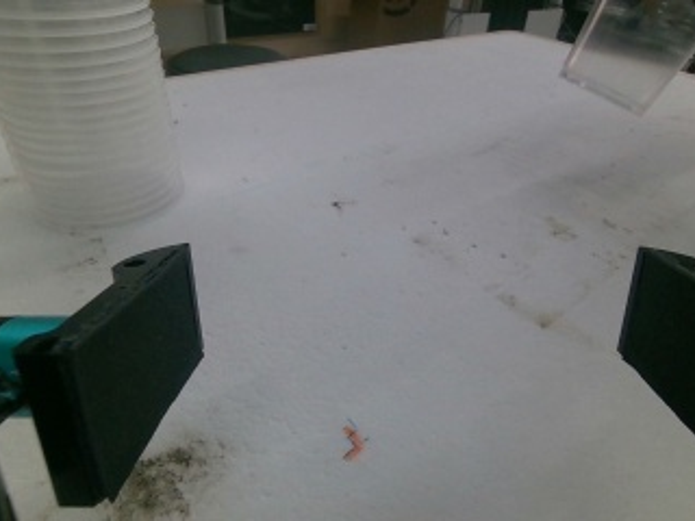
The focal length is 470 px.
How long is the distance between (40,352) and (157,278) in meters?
0.025

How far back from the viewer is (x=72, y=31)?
178 millimetres

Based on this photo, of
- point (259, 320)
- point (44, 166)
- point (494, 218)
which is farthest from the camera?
point (494, 218)

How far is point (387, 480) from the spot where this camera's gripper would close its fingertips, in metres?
0.058

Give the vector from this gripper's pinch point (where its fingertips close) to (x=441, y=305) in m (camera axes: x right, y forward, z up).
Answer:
(0.024, 0.079, -0.011)

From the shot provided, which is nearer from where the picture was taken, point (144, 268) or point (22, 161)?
point (144, 268)

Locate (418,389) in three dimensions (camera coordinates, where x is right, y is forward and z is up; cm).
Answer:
(2.4, 15.7, -4.3)

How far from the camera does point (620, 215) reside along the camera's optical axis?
255mm

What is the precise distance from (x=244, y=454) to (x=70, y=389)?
86 mm

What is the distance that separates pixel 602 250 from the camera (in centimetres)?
22.6

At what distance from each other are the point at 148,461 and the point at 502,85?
0.429 m

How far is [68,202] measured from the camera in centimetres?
21.5

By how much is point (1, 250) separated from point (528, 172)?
0.925 ft

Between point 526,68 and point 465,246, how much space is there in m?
0.359

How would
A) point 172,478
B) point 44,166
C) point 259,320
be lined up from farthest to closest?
point 44,166 > point 259,320 > point 172,478

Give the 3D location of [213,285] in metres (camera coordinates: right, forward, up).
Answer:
(-0.055, 0.196, -0.010)

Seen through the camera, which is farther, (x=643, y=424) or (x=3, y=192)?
(x=3, y=192)

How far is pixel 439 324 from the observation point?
18.2 cm

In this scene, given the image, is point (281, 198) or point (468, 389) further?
point (281, 198)

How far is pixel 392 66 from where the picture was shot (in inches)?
18.48

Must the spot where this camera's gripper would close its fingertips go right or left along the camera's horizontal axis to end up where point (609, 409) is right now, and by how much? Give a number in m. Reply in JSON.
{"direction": "right", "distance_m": 0.073}

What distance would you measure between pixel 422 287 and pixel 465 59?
0.402 metres

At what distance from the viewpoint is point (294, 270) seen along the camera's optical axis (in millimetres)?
206

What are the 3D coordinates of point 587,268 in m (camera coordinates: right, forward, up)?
(0.112, 0.215, -0.004)

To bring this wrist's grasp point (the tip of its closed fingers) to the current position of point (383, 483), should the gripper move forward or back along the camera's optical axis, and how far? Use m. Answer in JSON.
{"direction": "forward", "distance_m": 0.018}

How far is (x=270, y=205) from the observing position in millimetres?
248

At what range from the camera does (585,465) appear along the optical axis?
137 mm
